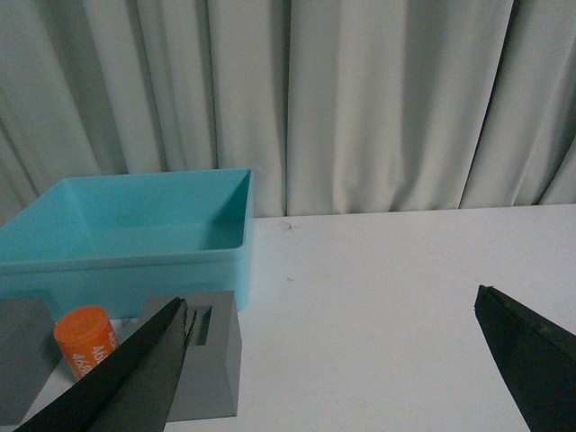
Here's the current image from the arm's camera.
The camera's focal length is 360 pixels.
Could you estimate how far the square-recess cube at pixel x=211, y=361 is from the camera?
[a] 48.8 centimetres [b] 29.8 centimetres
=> b
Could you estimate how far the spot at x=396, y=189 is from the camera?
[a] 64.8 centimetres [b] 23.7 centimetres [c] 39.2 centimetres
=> a
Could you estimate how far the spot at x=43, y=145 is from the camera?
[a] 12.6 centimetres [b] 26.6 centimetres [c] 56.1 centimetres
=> c
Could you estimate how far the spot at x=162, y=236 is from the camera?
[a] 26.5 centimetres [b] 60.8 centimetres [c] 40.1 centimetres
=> b
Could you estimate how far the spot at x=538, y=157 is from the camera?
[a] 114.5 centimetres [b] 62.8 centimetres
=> b
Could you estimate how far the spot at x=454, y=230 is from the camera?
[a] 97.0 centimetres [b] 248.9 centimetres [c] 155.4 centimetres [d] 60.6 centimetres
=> d
